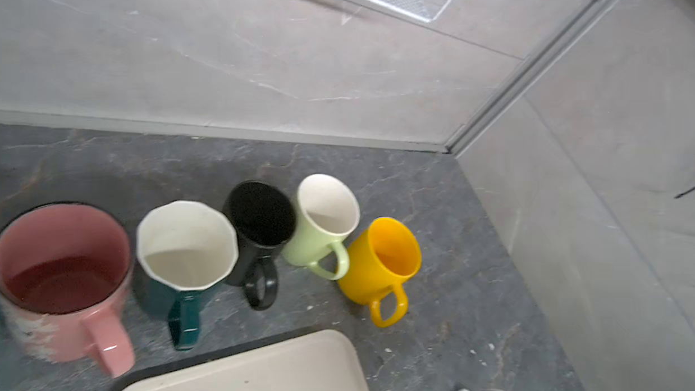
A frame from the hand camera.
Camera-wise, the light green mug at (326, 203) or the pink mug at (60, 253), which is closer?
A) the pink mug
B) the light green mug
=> A
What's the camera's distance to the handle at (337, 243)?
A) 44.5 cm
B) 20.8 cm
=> A
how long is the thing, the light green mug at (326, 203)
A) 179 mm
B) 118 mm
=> B
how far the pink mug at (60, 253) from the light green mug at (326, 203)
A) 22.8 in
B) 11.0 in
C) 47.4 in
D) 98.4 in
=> B
